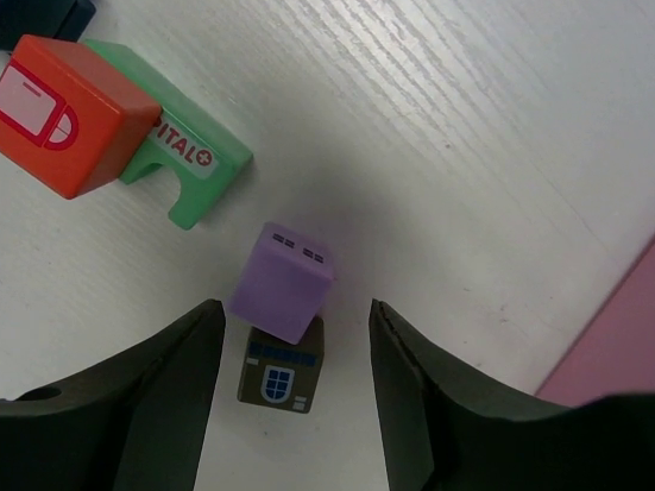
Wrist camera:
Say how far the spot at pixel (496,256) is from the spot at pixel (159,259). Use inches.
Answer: Best guess: 5.4in.
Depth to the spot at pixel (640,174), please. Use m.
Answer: Looks like 0.181m.
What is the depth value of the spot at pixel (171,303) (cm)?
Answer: Depth: 19.7cm.
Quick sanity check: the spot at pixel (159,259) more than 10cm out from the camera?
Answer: Yes.
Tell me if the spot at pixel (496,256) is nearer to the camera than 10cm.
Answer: No.
